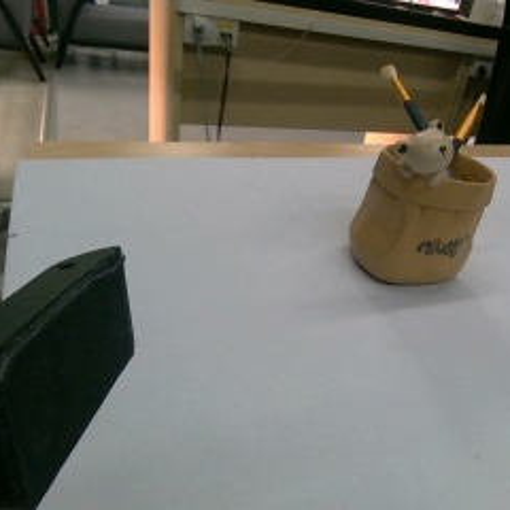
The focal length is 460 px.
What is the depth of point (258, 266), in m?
0.296
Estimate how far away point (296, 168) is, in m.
0.456
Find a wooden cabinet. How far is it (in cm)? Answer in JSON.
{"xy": [326, 73], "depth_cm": 165.3}
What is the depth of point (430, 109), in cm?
191.0
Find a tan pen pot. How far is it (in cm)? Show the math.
Pixel: (419, 219)
Edge pixels: (366, 196), (473, 237)
Apparent span = √((473 − 366)² + (237 − 196)²) = 115 px
True span ≈ 7.5 cm
Distance = focal length × true span ÷ apparent span = 460 × 7.5 ÷ 115 = 30.0 cm
